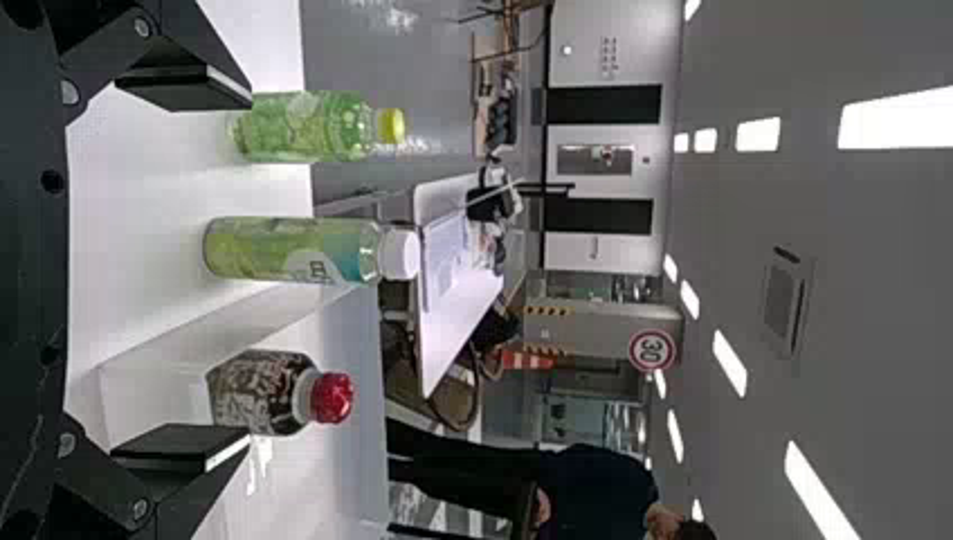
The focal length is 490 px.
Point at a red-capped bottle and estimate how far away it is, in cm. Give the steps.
Location: (273, 394)
Edges: (277, 435), (283, 352)
Size in the image = sqrt((283 - 277)^2 + (435 - 352)^2) = 83 px
Physical size: about 6.1 cm
Depth = focal length * physical size / size in the image = 490 * 6.1 / 83 = 36.0 cm
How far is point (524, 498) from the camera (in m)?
1.92
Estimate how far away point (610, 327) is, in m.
7.80
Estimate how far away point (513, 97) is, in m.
5.28
